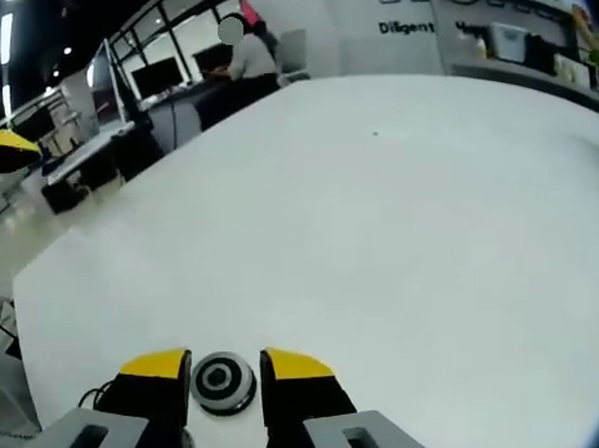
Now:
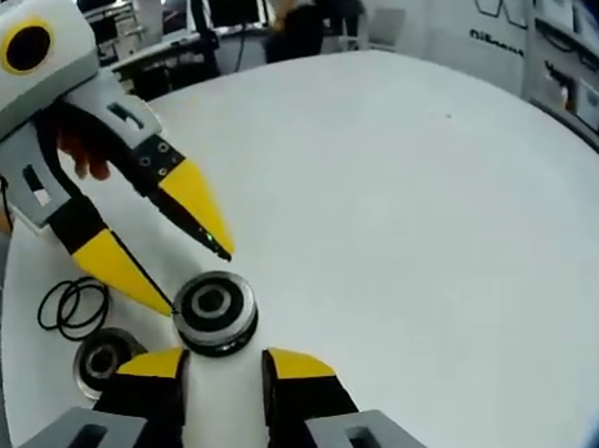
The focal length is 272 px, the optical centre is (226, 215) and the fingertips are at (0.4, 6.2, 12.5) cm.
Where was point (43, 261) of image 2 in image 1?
[56, 372]
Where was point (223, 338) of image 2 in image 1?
[229, 403]
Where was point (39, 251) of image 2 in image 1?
[48, 364]
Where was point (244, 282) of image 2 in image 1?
[238, 358]
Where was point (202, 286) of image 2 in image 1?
[208, 366]
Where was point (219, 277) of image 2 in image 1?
[219, 357]
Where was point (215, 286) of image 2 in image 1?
[218, 365]
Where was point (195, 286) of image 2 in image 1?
[202, 368]
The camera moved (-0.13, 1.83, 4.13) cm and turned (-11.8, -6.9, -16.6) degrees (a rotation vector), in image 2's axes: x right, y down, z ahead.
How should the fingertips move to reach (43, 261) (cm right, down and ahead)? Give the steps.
Match in image 1: (56, 372)
Lens distortion: too large to triangulate
Depth by eye ≈ 20.2 cm
Right of the camera ≈ -16.4 cm
Down from the camera ≈ 4.2 cm
From the fingertips = (right, down, depth) - fingertips = (-16.4, 4.2, 20.2) - (0.4, 6.2, 12.5) = (-16.8, -2.0, 7.7) cm
Is that point where the fingertips would close? no
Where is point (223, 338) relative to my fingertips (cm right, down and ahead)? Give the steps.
Match in image 1: (229, 403)
Lens distortion: too large to triangulate
Depth by eye ≈ 11.4 cm
Right of the camera ≈ -0.1 cm
Down from the camera ≈ 5.5 cm
From the fingertips = (right, down, depth) - fingertips = (-0.1, 5.5, 11.4) - (0.4, 6.2, 12.5) = (-0.5, -0.7, -1.1) cm
Is that point where the fingertips would close? yes
